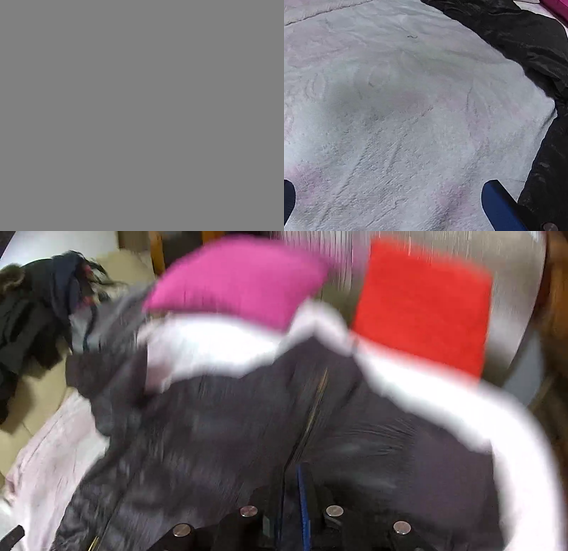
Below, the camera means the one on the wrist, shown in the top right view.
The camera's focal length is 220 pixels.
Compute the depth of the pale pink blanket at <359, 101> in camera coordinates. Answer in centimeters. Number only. 18.7
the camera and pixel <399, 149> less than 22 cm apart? Yes
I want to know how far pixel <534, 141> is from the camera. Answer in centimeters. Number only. 22.0
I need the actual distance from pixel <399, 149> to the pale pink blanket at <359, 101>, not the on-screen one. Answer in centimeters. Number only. 5.7
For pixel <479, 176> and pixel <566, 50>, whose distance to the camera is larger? pixel <566, 50>
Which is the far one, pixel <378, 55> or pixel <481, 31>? pixel <481, 31>
